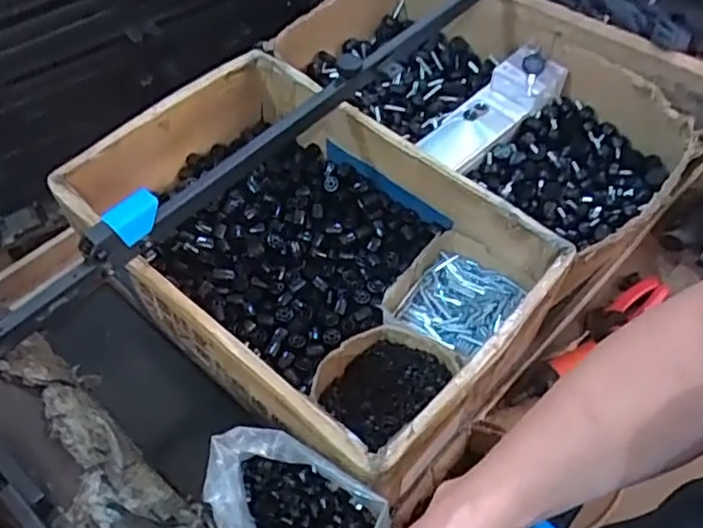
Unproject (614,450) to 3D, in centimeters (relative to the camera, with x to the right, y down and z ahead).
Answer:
(17.0, 12.0, 42.4)

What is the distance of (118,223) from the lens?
0.646 meters

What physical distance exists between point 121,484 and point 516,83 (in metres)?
0.779

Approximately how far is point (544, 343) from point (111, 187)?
0.604m

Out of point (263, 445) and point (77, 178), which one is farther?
point (77, 178)

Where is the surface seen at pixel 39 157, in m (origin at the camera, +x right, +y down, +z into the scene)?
(-0.783, -0.268, 1.647)

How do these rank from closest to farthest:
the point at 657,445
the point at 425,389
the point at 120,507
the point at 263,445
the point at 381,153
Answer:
the point at 657,445, the point at 120,507, the point at 263,445, the point at 425,389, the point at 381,153

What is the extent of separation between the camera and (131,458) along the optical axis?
60.2cm

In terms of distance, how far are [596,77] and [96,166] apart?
0.749m

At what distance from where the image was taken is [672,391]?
0.408m

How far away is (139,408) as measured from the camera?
0.981 m

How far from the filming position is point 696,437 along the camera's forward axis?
1.388ft

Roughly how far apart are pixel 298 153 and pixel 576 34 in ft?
1.465

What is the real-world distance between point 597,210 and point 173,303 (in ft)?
1.949

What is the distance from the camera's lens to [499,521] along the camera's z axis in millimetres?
422

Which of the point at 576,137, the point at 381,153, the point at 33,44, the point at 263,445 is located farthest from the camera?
the point at 33,44

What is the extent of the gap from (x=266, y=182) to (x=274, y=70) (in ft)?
0.525

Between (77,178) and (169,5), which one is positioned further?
(169,5)

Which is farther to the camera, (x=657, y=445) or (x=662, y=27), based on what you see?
(x=662, y=27)

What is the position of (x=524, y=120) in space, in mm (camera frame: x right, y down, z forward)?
(257, -213, 975)

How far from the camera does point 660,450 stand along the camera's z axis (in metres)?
0.424

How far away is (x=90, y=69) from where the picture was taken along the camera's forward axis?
62.53 inches

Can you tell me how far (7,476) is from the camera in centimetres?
53.7
